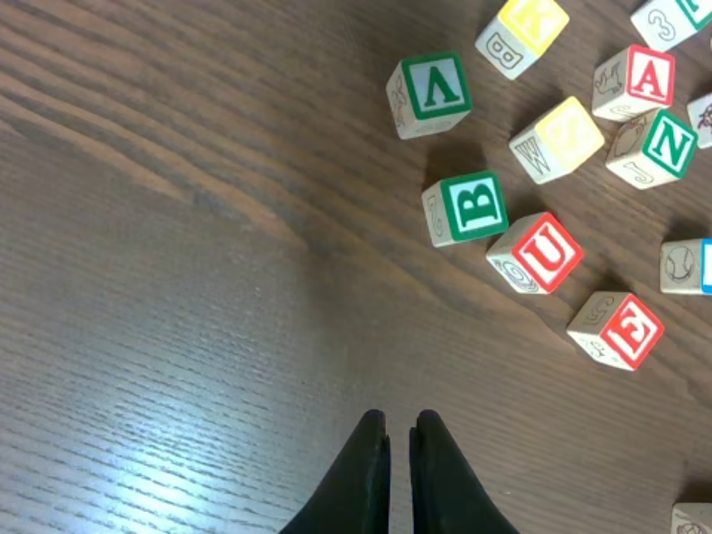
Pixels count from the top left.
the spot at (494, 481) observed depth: 25.4 centimeters.
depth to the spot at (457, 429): 25.2 centimeters.
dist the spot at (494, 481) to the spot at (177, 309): 18.6 centimeters.
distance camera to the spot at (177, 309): 23.2 centimeters.
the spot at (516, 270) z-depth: 23.8 centimeters.
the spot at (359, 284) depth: 24.7 centimeters.
